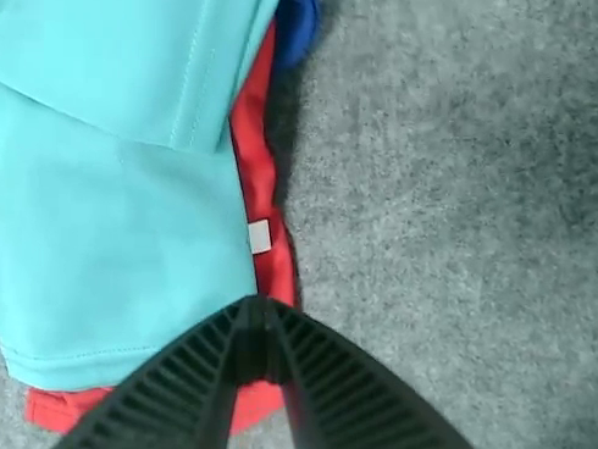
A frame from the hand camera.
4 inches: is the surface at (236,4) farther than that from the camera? yep
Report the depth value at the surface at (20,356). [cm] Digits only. 25.5
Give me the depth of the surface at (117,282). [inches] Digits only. 9.0
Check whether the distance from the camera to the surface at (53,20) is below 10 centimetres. nope
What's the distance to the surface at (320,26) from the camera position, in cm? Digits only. 24.6
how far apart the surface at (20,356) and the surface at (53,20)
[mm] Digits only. 152
